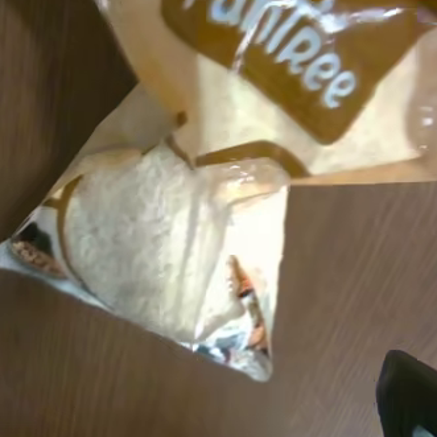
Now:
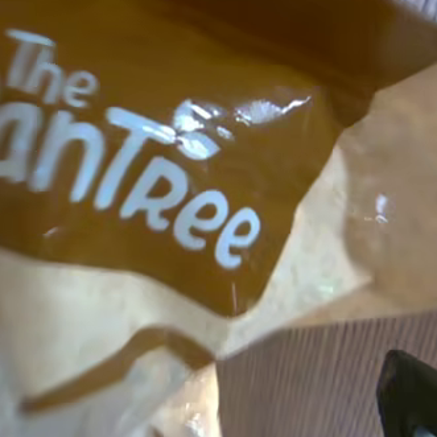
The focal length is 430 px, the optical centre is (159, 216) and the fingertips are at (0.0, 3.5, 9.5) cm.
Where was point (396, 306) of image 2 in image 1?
[432, 176]
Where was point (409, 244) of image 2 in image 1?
out of view
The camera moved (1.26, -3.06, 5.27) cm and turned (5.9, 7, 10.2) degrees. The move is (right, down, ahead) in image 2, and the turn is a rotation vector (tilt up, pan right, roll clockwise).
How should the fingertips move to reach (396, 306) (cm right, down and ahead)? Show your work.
Match in image 1: (432, 176)
Lens distortion: small
Corrected for the turn = (432, 176) rotated by (-5.9, -7, -10.2) degrees = (355, 182)
Parallax in y = 182 - 306 = -124 px
Pixels from centre = 182 - 216 = -34 px
Depth = (focal length * move down - pixels from centre * move ahead) / parallax = (430 * (-3.06) - (-34) * 5.27) / (-124) = (-1315.8 - (-179.18)) / (-124) = -1136.62 / (-124) = 9.2 cm
Right of the camera = (x - centre x) * depth / focal length = (396 - 159) * 9.2 / 430 = 5.1 cm
Down from the camera = (y - centre y) * depth / focal length = (306 - 216) * 9.2 / 430 = 1.9 cm
From the fingertips = (right, down, depth) - fingertips = (5.1, 1.9, 9.2) - (0.0, 3.5, 9.5) = (5.1, -1.6, -0.3) cm
Between the fingers? no
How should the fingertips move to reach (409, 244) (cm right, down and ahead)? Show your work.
Match in image 1: out of view, so can't triangulate
Estimated depth: about 8.1 cm
Right of the camera = (x - centre x) * depth / focal length = (409 - 159) * 8.1 / 430 = 4.7 cm
Down from the camera = (y - centre y) * depth / focal length = (244 - 216) * 8.1 / 430 = 0.5 cm
From the fingertips = (right, down, depth) - fingertips = (4.7, 0.5, 8.1) - (0.0, 3.5, 9.5) = (4.7, -3.0, -1.4) cm
Between the fingers? no
